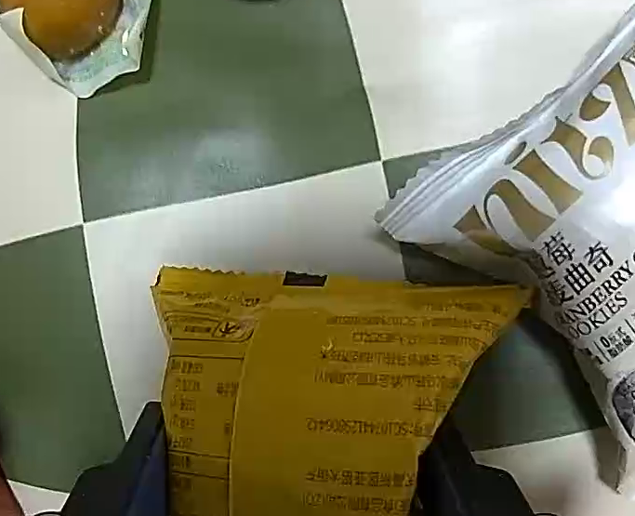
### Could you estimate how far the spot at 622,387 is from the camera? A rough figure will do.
10 cm.

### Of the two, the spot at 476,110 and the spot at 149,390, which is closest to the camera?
The spot at 476,110.

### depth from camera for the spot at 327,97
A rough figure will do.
12 cm.

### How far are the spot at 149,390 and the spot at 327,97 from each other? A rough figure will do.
8 cm.

